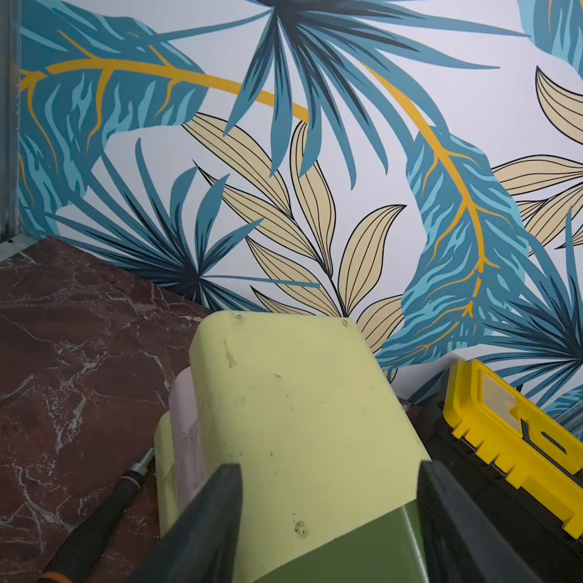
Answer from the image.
Q1. Is the gap between the fingertips and the screwdriver smaller than 21 centimeters?
A1. no

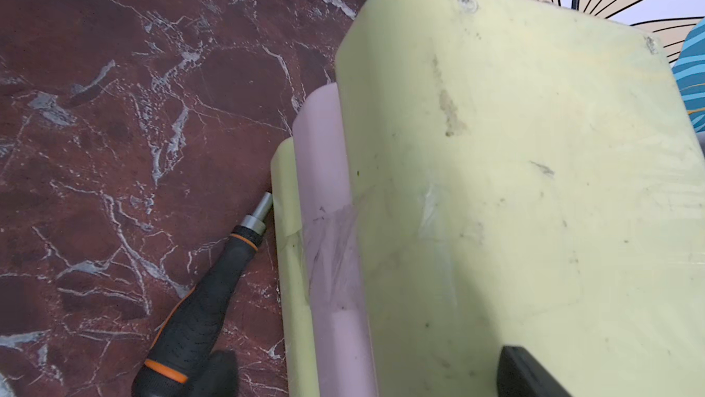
Q2. Is the gap between the fingertips and the screwdriver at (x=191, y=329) smaller than 9.1 centimeters?
A2. no

